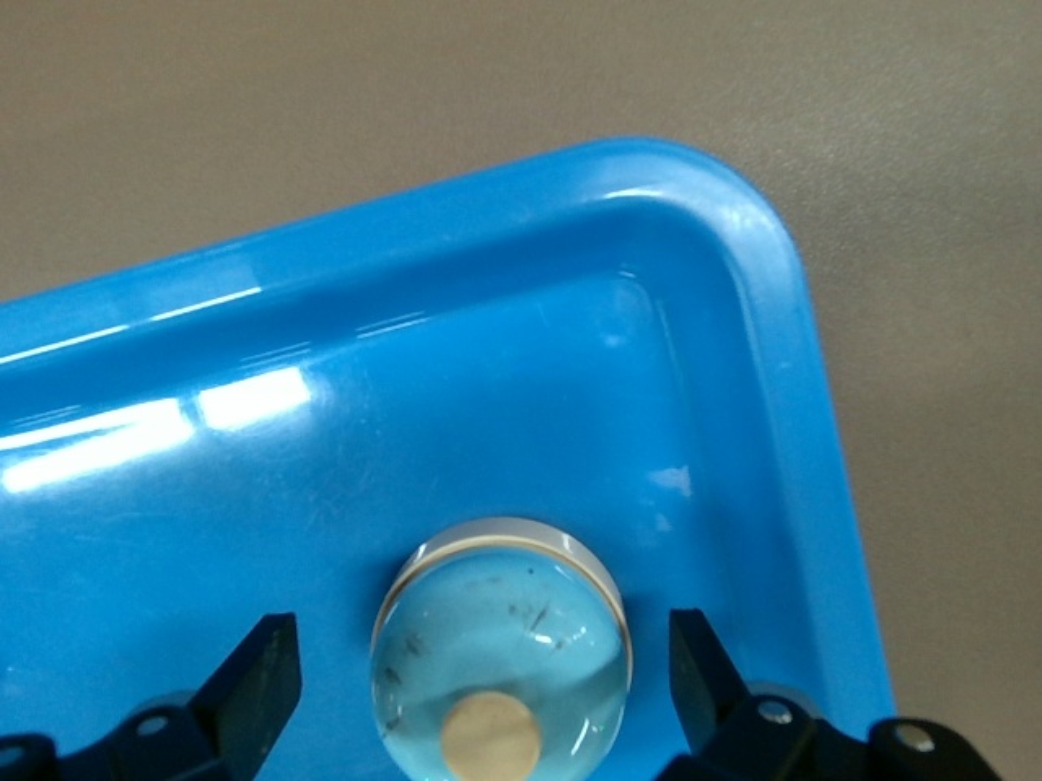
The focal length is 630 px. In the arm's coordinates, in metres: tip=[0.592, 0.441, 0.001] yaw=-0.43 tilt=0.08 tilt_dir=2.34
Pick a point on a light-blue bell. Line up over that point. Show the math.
Light-blue bell: pixel (500, 651)
Where the gripper would land: (483, 622)
Gap right in the image ≈ 0.008 m
Gap up in the image ≈ 0.009 m, after correcting for the viewing angle (in raw pixels, the point is below the landing spot)
Image right, in the arm's axes = (cos(yaw), sin(yaw)) = (cos(-0.43), sin(-0.43)) = (0.909, -0.417)
Image up, in the arm's axes = (-sin(yaw), cos(yaw)) = (0.417, 0.909)
Move = gap right · image right + gap up · image up = 0.008 · (0.909, -0.417) + 0.009 · (0.417, 0.909) = (0.011, 0.005) m
New position = tip + move = (0.592, 0.441) + (0.011, 0.005) = (0.603, 0.446) m
Length of the move = √(0.011² + 0.005²) = 0.012 m
Already lined up (within 0.02 m)? 0.012 < 0.02, so yes
